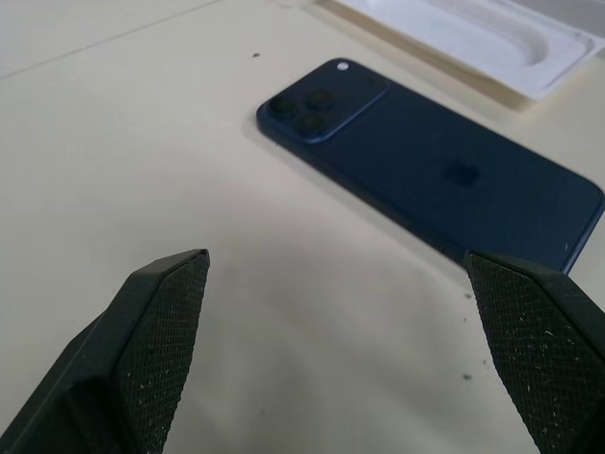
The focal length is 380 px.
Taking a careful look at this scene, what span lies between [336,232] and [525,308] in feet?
0.30

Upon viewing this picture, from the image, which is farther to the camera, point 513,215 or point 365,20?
point 365,20

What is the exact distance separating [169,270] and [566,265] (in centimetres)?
14.7

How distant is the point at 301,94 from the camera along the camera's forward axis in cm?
20.0

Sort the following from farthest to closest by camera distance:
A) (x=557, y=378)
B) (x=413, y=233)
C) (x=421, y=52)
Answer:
(x=421, y=52)
(x=413, y=233)
(x=557, y=378)

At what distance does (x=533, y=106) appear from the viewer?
0.690 feet

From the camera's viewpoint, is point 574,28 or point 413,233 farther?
point 574,28

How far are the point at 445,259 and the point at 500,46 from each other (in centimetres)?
17.0

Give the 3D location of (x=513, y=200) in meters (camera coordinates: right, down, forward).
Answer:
(0.092, -0.012, 0.163)

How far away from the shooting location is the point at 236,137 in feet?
0.64

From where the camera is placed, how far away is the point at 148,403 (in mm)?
65

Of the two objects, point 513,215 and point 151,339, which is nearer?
point 151,339

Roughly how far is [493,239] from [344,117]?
0.295ft

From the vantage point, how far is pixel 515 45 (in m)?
0.24

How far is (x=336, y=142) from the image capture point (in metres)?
0.18

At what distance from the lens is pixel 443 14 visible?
262 mm

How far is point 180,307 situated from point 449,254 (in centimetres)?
10.7

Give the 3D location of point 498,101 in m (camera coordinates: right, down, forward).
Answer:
(0.111, -0.071, 0.213)

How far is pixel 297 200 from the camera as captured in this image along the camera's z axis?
6.76 inches

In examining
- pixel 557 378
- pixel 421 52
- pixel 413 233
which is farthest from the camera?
pixel 421 52

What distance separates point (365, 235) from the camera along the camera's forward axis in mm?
159

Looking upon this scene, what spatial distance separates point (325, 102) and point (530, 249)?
0.379 ft

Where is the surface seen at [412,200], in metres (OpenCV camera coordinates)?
(0.046, -0.011, 0.159)
